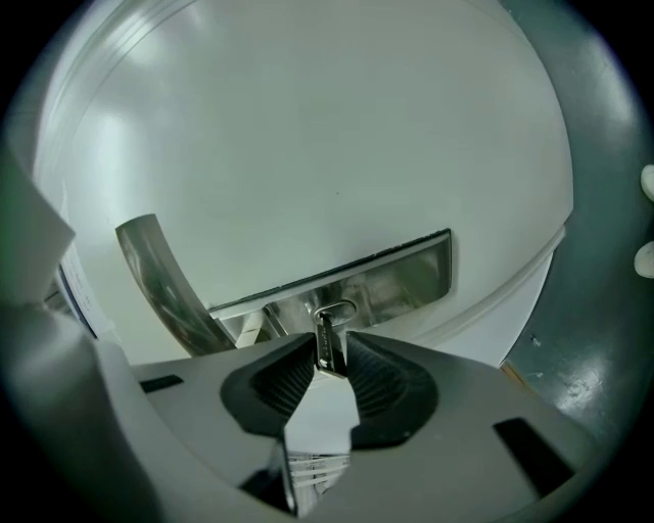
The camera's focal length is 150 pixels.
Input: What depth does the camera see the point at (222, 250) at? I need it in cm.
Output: 13.8
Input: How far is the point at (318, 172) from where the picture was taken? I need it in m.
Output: 0.124
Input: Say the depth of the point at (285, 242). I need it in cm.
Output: 14.1
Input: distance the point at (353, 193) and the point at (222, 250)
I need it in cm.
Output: 13.9
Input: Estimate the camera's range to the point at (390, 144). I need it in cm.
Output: 11.6
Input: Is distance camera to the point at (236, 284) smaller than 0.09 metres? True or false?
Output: false
